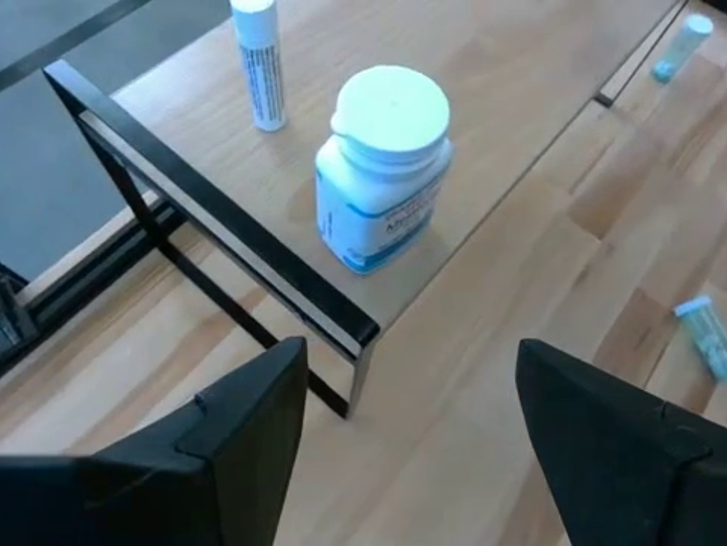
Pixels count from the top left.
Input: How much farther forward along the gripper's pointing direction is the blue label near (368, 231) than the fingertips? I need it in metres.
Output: Close to 0.091 meters.
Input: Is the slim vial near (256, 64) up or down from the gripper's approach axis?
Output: For pointing at the slim vial near (256, 64), the required vertical shift in the tool frame is up.
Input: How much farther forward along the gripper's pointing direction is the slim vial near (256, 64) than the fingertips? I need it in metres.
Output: Close to 0.144 meters.
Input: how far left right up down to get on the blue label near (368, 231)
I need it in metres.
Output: Adjust 0.014 meters to the left and 0.006 meters up.
